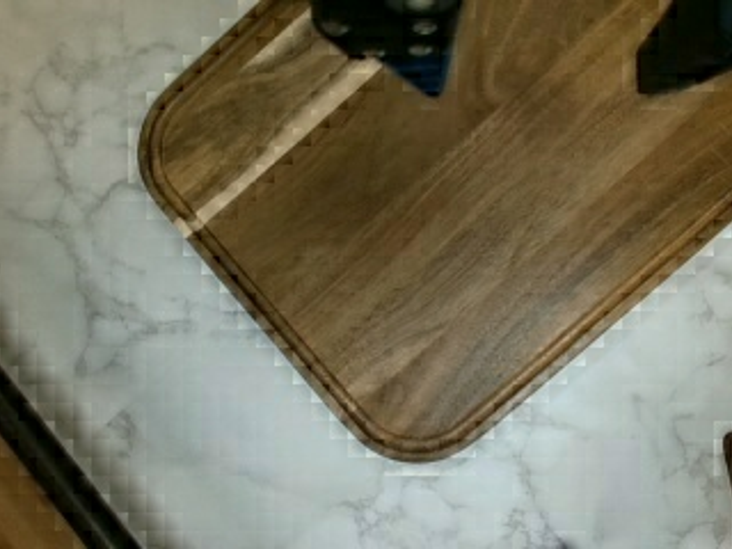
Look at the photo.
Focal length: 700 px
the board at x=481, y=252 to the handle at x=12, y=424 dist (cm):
29.1
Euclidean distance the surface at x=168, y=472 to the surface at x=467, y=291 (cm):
23.3
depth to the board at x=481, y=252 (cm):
44.9
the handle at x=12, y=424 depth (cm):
40.8
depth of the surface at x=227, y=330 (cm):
48.3
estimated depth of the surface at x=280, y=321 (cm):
47.0
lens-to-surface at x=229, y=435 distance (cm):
47.7
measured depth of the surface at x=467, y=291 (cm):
44.8
